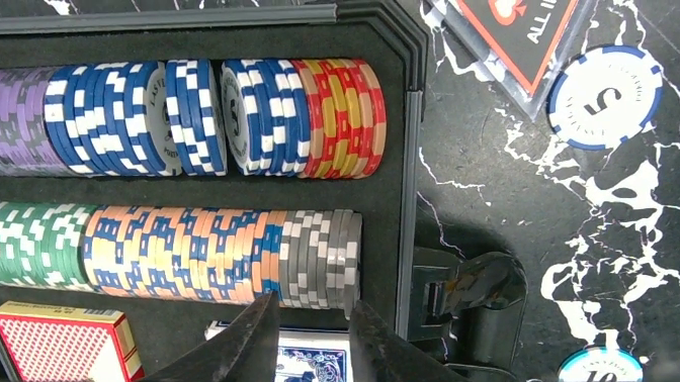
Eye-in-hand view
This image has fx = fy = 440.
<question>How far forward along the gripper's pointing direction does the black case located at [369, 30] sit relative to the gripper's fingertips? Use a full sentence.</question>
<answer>Measured along the approach axis, the fingertips are short of the black case located at [369, 30] by 2.1 inches.</answer>
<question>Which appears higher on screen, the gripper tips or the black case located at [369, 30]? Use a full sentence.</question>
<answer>In the frame, the black case located at [369, 30] appears higher than the gripper tips.</answer>
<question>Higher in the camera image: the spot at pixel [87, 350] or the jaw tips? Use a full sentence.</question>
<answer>In the camera image, the jaw tips appear higher than the spot at pixel [87, 350].</answer>
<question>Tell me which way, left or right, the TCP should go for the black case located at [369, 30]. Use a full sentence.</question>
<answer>For alignment with the black case located at [369, 30], the direction of travel is right.</answer>
